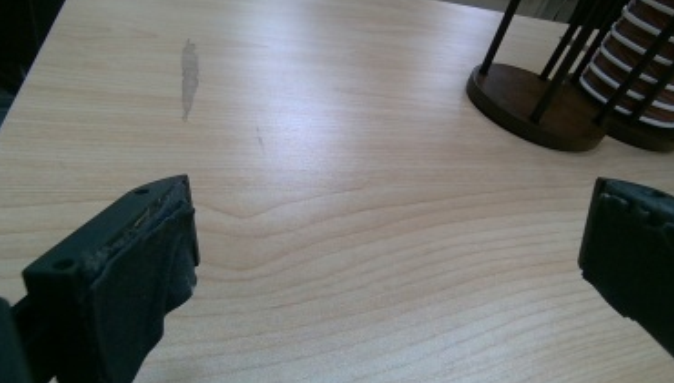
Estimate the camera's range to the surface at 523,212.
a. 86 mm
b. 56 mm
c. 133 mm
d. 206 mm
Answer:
d. 206 mm
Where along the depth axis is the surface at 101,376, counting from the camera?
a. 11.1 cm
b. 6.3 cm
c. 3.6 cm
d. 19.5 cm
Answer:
b. 6.3 cm
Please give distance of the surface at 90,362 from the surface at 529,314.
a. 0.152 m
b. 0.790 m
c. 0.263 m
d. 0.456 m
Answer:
a. 0.152 m
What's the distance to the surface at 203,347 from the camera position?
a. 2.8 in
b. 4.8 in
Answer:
b. 4.8 in
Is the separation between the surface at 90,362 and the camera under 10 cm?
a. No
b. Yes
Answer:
b. Yes
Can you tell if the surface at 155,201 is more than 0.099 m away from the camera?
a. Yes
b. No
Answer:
b. No
